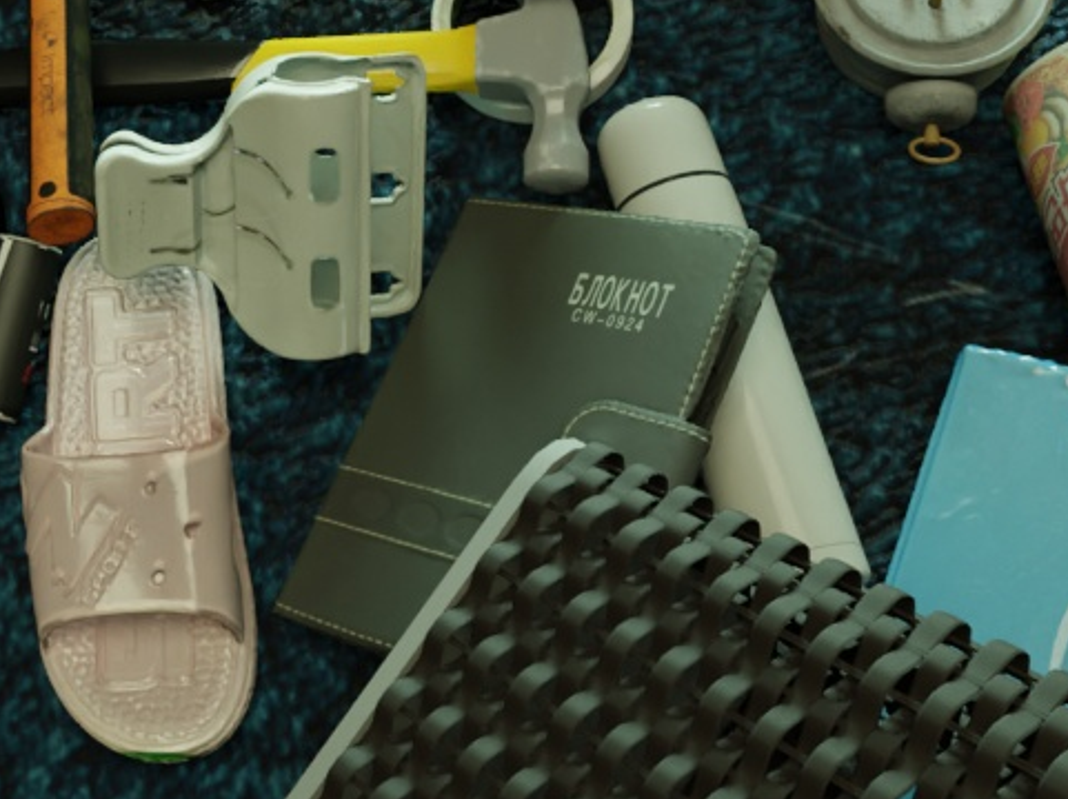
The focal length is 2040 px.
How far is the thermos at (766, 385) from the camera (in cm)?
86.4
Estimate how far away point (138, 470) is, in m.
0.843
